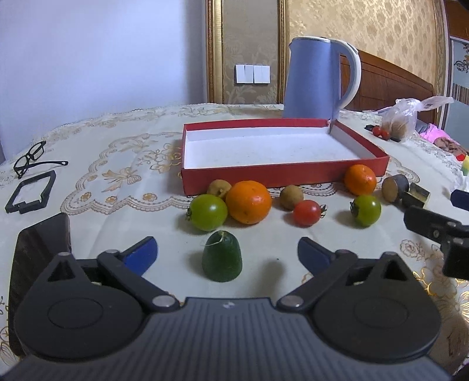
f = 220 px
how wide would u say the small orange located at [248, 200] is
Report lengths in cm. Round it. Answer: 4 centimeters
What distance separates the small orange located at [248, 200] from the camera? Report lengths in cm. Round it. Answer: 20 centimeters
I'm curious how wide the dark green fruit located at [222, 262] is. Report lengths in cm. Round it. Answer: 3 centimeters
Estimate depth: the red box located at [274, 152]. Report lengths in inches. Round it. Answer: 14 inches
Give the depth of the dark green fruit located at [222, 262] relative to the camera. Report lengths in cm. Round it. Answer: 14 centimeters
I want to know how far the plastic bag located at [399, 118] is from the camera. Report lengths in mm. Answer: 412 millimeters
